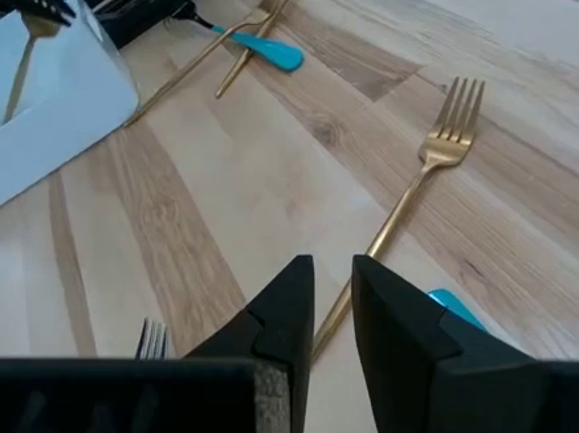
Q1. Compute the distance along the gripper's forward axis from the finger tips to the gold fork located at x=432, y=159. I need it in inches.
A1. 5.0 in.

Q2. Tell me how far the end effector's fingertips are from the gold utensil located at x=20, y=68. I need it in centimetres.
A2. 43.2 cm.

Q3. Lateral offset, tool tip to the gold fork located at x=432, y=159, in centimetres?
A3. 6.4 cm right.

